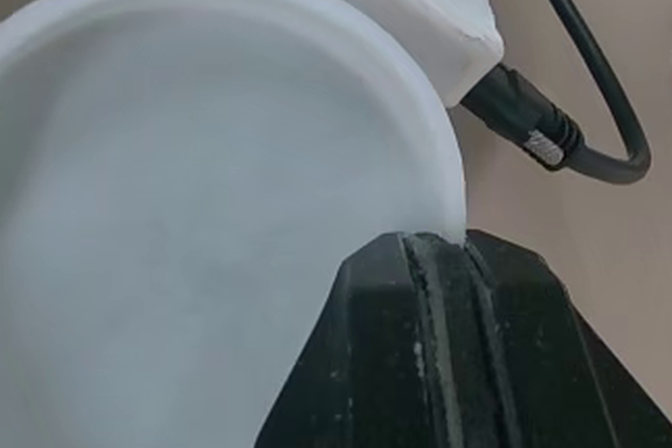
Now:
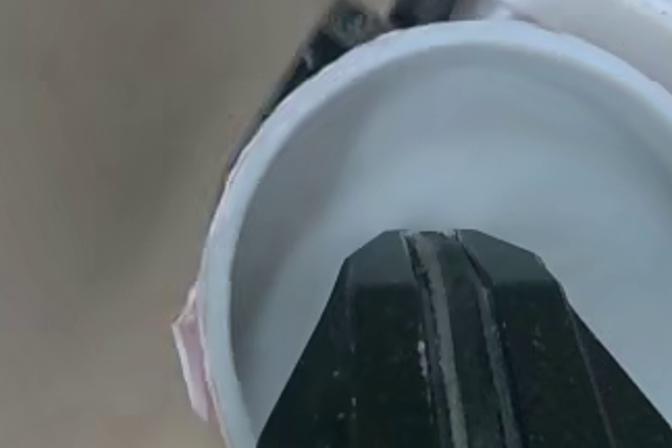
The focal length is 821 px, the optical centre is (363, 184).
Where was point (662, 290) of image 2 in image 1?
hidden
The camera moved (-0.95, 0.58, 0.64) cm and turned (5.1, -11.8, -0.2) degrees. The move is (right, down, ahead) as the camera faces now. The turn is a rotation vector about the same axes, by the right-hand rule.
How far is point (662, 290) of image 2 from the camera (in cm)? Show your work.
Same point in image 1: hidden, so can't triangulate
Estimated depth ~ 10.0 cm
